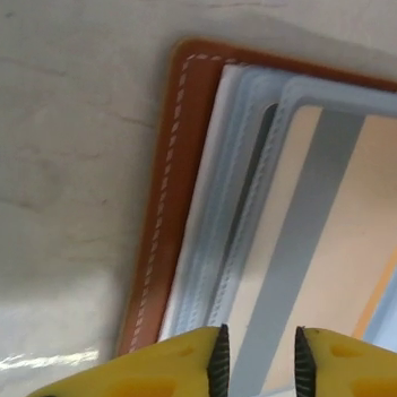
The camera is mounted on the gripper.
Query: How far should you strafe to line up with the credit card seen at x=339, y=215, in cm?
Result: 1.9 cm right
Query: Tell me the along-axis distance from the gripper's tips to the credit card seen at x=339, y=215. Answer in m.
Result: approximately 0.027 m
